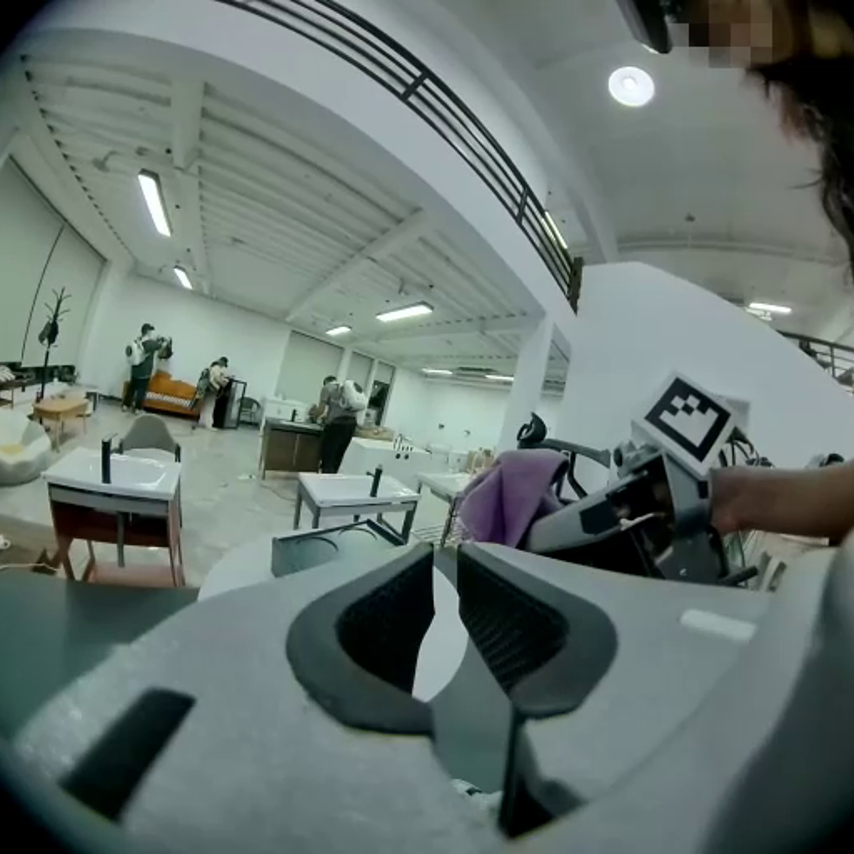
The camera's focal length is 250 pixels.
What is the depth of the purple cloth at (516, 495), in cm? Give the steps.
Real span ≈ 5.5 cm
Opposite edges: (490, 469), (539, 518)
Apparent span = sqrt((539 - 490)^2 + (518 - 469)^2) = 69 px
Depth = focal length * real span / apparent span = 250 * 5.5 / 69 = 19.9 cm
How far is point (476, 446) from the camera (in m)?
5.036
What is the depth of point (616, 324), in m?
2.802
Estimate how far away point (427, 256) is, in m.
2.351
